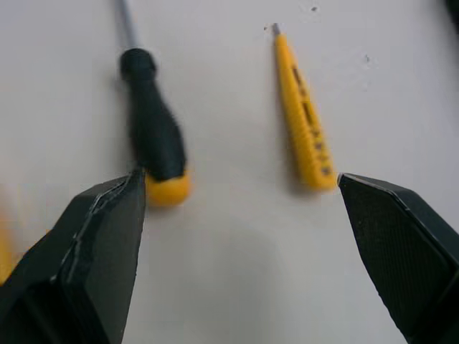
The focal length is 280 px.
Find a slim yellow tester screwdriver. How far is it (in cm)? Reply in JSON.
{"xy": [301, 118], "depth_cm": 16.0}
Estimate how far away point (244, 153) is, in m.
0.156
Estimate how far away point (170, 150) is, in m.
0.140
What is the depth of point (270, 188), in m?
0.150
